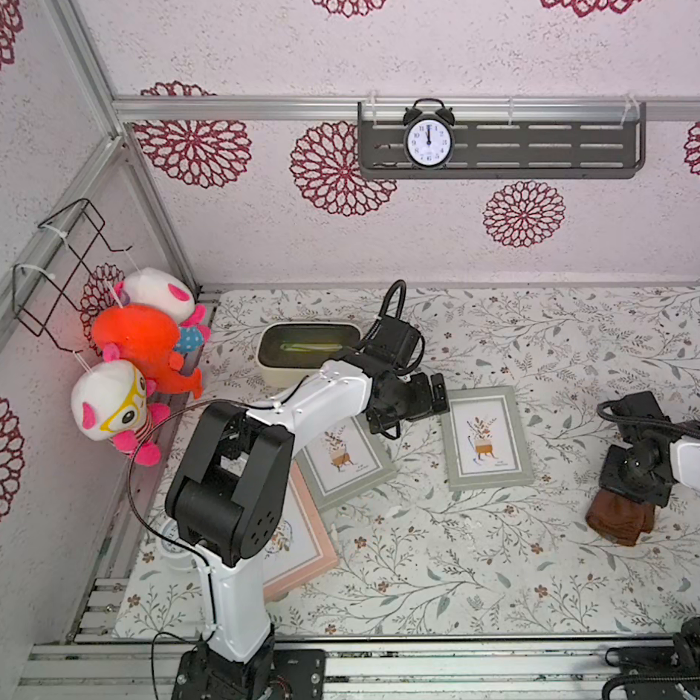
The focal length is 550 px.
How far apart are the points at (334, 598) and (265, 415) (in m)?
0.423
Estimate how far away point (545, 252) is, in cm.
123.1
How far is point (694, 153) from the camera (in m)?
1.040
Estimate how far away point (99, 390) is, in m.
0.824
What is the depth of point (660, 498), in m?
0.827
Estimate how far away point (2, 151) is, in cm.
72.9
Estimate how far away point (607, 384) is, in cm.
107.9
